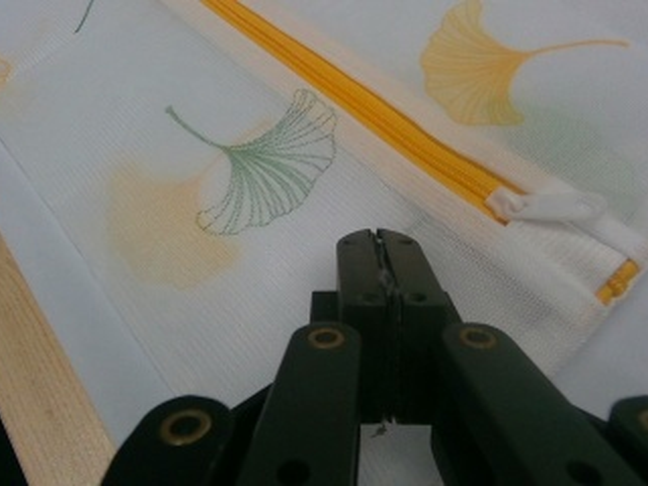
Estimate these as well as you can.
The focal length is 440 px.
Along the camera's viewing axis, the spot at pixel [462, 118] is 0.128 m out.
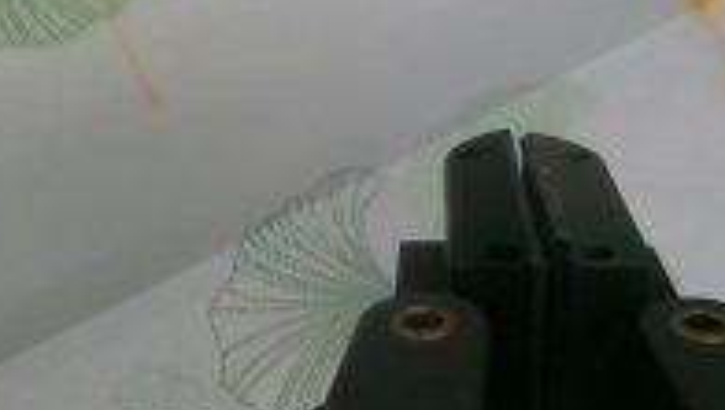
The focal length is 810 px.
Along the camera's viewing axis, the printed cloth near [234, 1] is 0.191 m out.
